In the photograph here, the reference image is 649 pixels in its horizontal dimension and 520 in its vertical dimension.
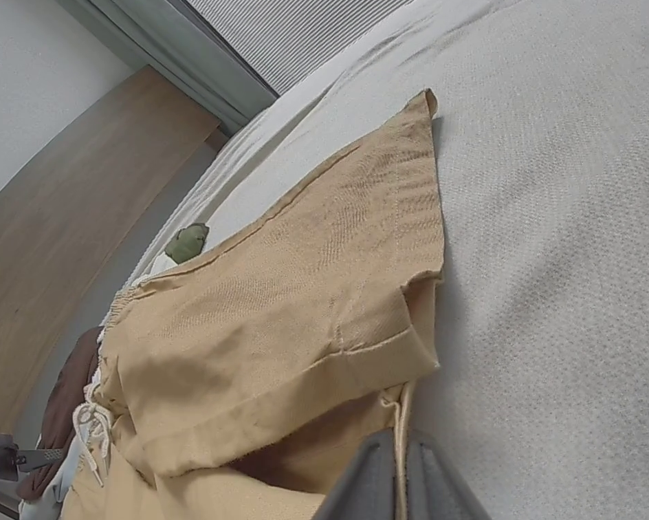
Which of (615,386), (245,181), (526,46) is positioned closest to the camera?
(615,386)

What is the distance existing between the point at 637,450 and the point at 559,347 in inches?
1.38

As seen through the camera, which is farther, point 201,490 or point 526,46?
point 526,46

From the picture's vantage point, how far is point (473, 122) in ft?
0.62

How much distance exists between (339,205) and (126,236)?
3.594ft

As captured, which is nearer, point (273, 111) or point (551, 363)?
point (551, 363)

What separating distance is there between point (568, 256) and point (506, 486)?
7.1cm

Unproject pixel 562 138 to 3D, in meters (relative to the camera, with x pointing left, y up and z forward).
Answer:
(-0.101, 0.053, 0.126)

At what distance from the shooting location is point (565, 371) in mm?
78

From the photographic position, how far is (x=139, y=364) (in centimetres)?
15.8

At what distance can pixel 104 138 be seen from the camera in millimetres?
1104

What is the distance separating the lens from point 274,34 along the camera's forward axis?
116.3 centimetres

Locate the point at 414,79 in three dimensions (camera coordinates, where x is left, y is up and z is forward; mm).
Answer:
(-82, 175, 312)

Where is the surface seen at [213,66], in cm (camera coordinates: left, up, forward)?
(42.6, 68.9, 119.7)

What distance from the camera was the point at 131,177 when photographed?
1.14 m

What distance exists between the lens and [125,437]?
29.6 cm

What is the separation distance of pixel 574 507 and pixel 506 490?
1.8cm

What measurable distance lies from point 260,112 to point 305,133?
3.063 feet

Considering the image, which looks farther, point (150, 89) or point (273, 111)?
point (150, 89)

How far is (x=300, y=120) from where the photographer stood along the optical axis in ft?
1.93

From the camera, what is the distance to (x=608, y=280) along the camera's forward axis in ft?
0.26

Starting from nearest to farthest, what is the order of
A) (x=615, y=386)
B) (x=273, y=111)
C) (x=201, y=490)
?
(x=615, y=386), (x=201, y=490), (x=273, y=111)

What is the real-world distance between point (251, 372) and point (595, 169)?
139mm
